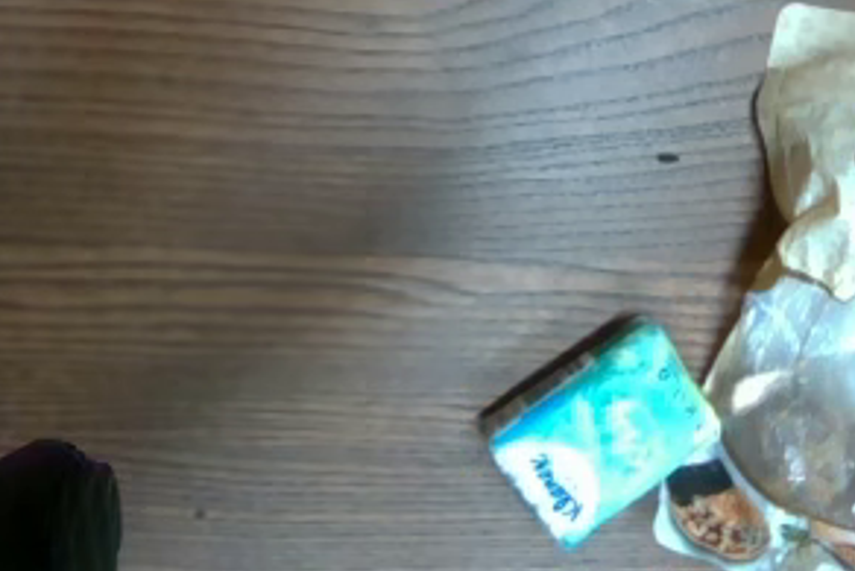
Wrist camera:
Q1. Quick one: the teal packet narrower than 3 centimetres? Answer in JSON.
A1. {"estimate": false}

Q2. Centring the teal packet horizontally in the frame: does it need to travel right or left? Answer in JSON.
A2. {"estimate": "left"}

